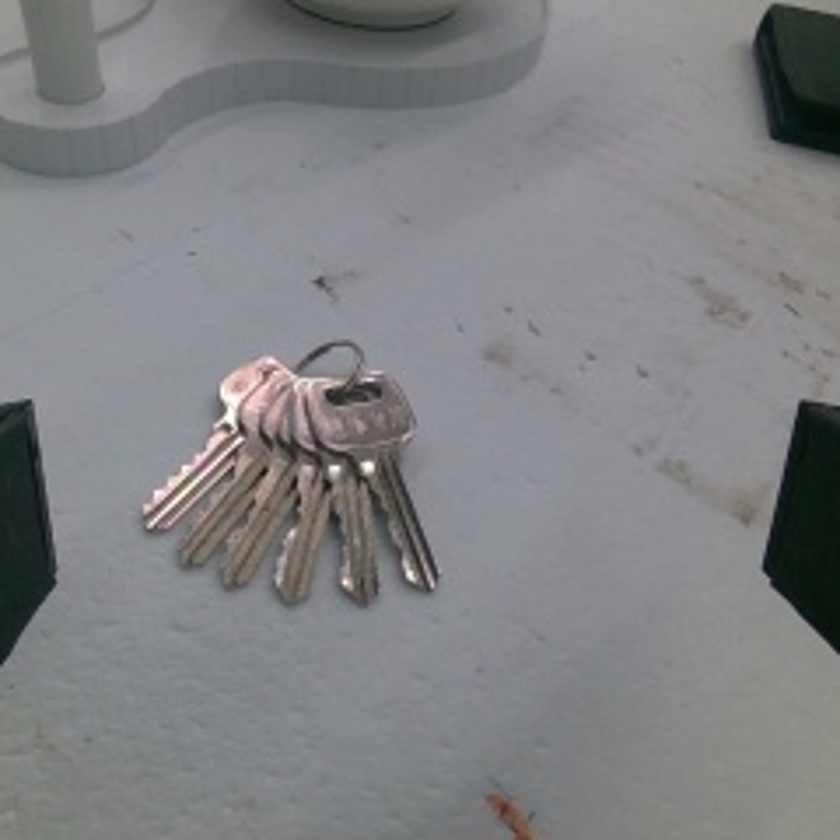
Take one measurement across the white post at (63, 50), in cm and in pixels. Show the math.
Real size ≈ 1.9 cm
Opposite edges: (31, 55), (97, 46)
Size in the image = √((97 - 31)² + (55 - 46)²) = 67 px
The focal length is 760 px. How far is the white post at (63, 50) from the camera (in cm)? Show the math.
Depth = focal length · real size / size in the image = 760 · 1.9 / 67 = 21.6 cm
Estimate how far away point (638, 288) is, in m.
0.223
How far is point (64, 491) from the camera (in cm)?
15.7
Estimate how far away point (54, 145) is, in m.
0.222
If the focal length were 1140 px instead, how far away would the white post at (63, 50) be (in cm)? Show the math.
Depth = focal length · real size / size in the image = 1140 · 1.9 / 67 = 32.3 cm
